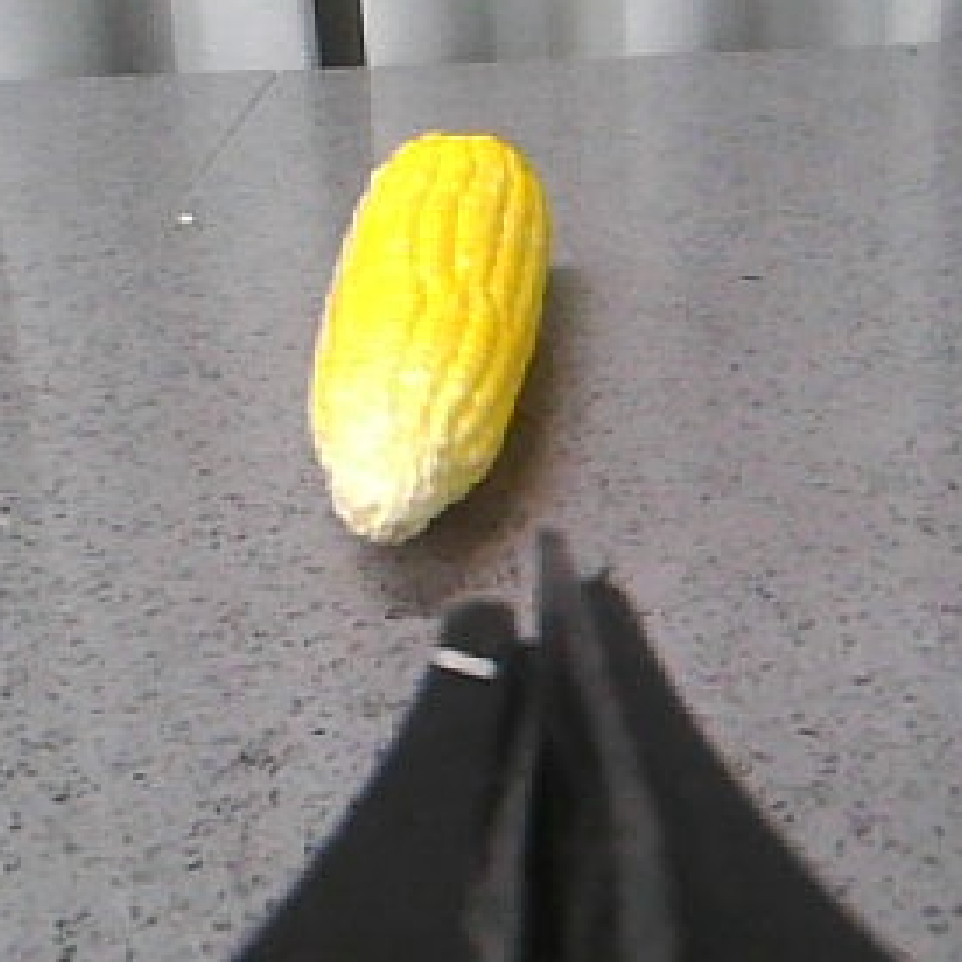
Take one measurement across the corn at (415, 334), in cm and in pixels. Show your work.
True size ≈ 4.7 cm
Opposite edges: (326, 312), (533, 363)
Size in the image = sqrt((533 - 326)^2 + (363 - 312)^2) = 213 px
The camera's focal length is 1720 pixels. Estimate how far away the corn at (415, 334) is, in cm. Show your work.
Depth = focal length * true size / size in the image = 1720 * 4.7 / 213 = 38.0 cm
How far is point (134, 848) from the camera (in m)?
0.267
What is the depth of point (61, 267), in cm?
52.3
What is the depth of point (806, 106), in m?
0.652
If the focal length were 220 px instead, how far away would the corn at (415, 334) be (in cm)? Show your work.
Depth = focal length * true size / size in the image = 220 * 4.7 / 213 = 4.9 cm
